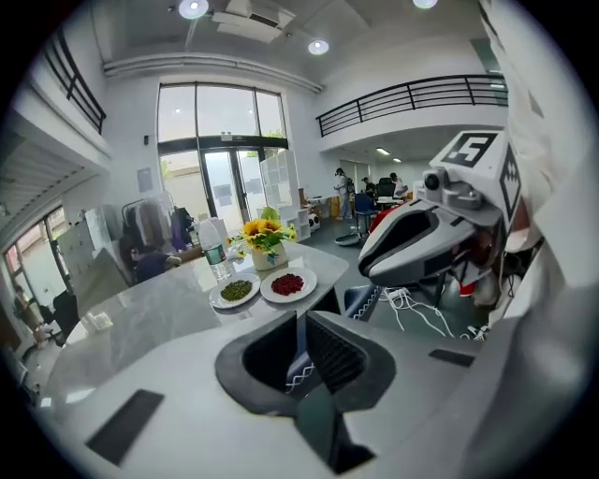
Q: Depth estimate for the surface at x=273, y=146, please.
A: roughly 3.68 m
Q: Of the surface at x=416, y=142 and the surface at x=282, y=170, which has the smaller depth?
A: the surface at x=282, y=170
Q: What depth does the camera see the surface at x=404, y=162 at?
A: roughly 5.21 m
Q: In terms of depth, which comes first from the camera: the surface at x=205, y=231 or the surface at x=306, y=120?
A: the surface at x=205, y=231
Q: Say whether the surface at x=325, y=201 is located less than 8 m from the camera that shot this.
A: yes
